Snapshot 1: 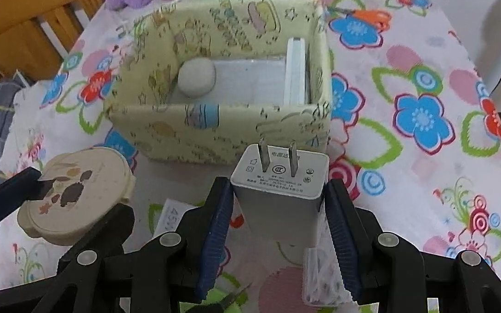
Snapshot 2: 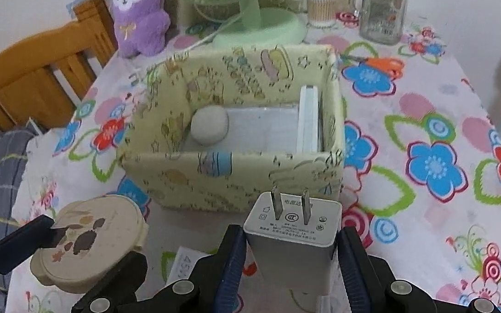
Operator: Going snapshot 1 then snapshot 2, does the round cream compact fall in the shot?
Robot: yes
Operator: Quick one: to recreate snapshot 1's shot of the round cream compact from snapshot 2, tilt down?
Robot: yes
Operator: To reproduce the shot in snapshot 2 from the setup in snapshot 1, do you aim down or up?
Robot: up
